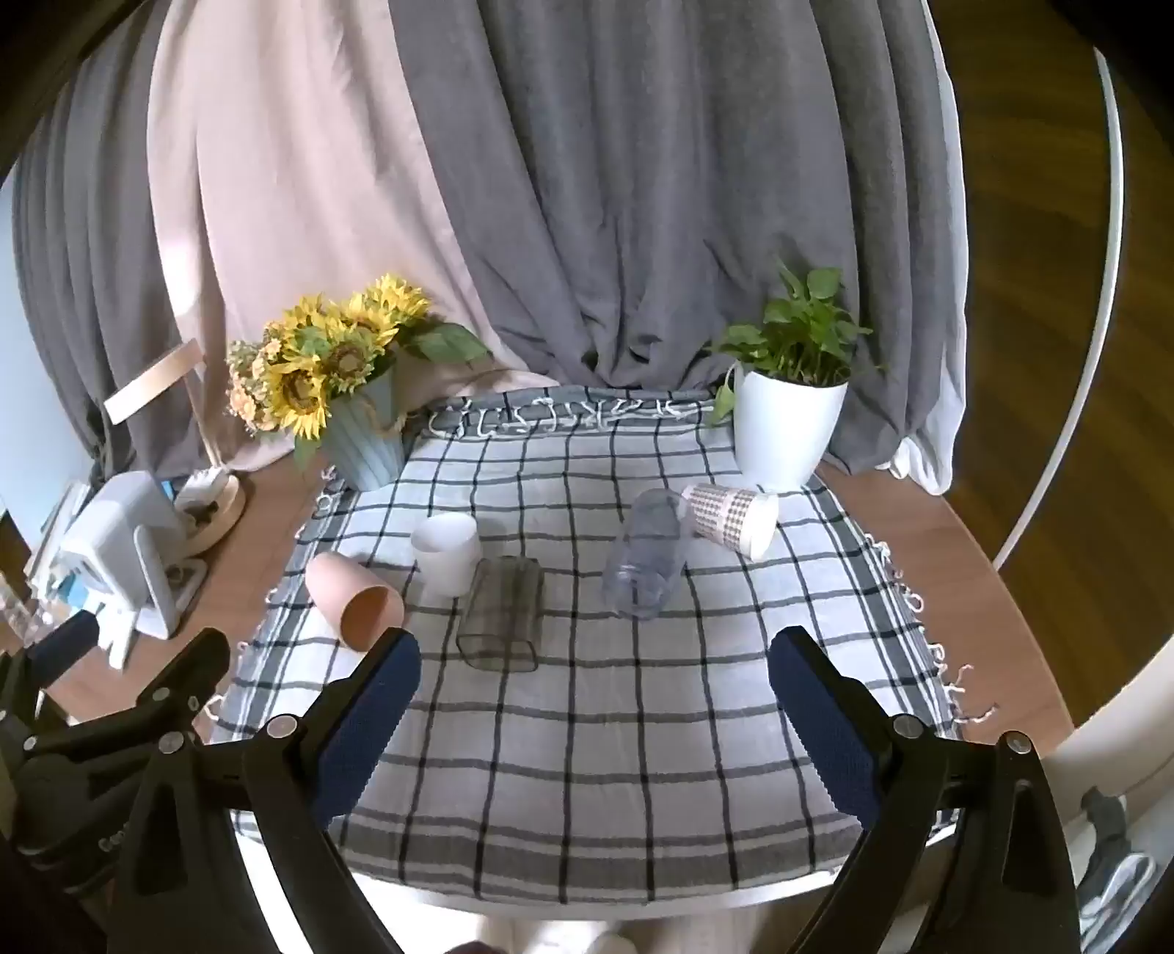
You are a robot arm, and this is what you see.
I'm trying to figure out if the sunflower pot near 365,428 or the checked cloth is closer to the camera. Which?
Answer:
the checked cloth
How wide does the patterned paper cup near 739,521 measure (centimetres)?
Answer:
approximately 5.9 centimetres
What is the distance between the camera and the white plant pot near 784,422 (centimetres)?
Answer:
approximately 47.2 centimetres
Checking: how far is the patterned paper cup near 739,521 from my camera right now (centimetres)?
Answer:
approximately 42.7 centimetres
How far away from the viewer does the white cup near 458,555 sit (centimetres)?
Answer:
approximately 40.4 centimetres
